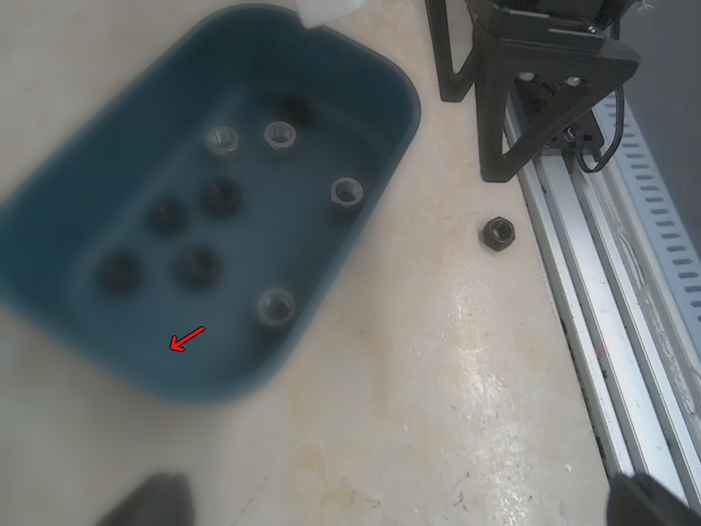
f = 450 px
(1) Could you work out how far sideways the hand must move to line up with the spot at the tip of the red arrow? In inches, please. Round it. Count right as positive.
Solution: -5
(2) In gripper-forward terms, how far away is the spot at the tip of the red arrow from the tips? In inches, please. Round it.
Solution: 6
